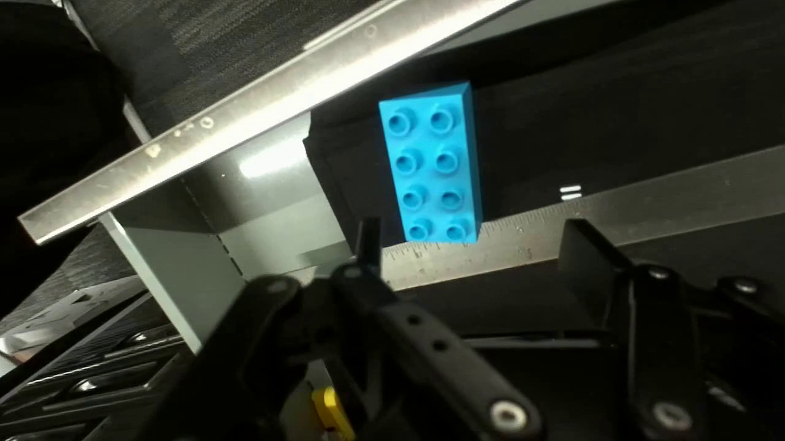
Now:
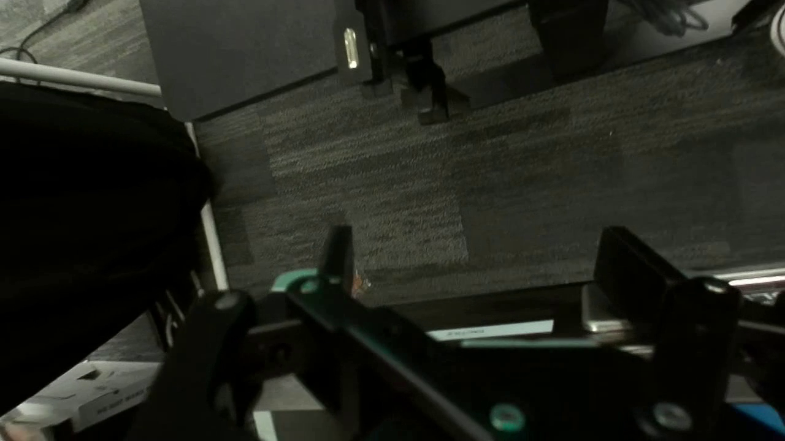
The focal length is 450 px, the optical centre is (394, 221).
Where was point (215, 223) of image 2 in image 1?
[142, 120]
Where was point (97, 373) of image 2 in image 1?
[88, 297]
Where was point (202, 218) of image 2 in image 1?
[126, 117]
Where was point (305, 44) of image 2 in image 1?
out of view
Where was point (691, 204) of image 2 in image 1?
out of view
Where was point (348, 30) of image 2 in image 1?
out of view
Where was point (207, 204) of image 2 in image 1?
[127, 103]
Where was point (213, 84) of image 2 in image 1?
out of view
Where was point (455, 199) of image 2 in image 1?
hidden
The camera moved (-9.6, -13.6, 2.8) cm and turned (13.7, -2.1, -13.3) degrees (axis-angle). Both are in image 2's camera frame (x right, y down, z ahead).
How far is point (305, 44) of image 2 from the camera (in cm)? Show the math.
Same point in image 1: out of view, so can't triangulate
Depth by eye ≈ 29.3 cm
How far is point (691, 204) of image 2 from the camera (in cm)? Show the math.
Same point in image 1: out of view, so can't triangulate
Depth by eye ≈ 94.0 cm
